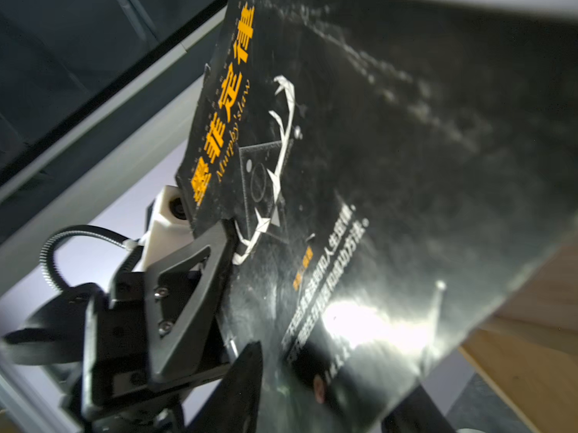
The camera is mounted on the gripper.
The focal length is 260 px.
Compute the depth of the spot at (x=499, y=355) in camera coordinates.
approx. 7.6 in

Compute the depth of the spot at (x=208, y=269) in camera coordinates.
approx. 5.6 in

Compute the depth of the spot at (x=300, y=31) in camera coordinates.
approx. 3.7 in

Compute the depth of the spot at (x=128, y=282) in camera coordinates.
approx. 7.0 in

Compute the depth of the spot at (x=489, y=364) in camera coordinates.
approx. 7.5 in

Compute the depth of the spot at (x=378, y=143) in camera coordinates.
approx. 2.3 in

